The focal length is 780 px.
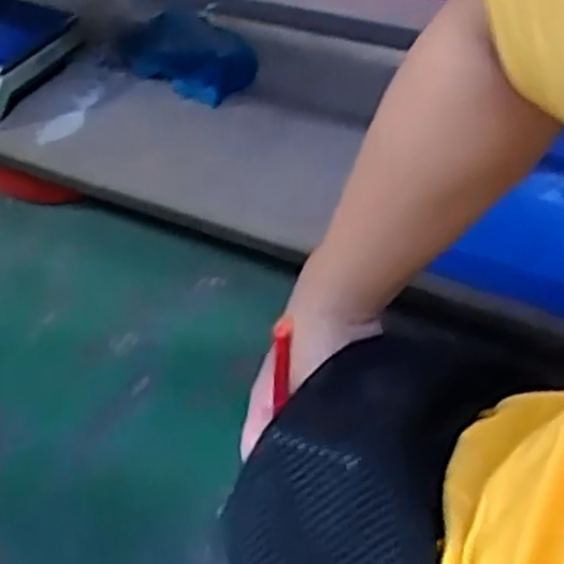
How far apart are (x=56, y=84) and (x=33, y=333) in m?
0.442

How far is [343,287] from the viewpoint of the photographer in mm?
443

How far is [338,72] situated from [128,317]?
526mm

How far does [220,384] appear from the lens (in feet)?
4.005

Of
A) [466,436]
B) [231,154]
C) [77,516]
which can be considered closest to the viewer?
[466,436]

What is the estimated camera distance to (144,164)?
1.260m

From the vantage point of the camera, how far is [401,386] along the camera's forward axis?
1.382 ft

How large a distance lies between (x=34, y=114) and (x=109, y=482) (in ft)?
2.085

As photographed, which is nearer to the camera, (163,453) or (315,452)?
(315,452)

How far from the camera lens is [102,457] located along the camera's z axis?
1134 mm

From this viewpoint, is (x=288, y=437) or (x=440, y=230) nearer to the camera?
(x=288, y=437)

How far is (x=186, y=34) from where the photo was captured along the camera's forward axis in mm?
1360

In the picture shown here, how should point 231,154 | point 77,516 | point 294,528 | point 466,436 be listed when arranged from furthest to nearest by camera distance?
point 231,154 → point 77,516 → point 466,436 → point 294,528

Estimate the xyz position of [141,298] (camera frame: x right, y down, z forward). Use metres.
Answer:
(-0.240, 0.028, 1.326)

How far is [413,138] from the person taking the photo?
1.287 feet

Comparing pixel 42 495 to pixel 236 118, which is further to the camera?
pixel 236 118

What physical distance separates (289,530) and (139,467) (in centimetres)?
82.0

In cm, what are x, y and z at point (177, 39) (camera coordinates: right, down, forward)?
(-18.3, -43.4, 136.4)

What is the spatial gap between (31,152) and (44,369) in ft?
1.218

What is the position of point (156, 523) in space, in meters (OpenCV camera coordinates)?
(-0.172, 0.327, 1.073)

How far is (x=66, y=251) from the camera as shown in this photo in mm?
1384

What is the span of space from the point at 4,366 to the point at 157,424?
27.0 cm

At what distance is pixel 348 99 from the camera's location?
1.291 metres
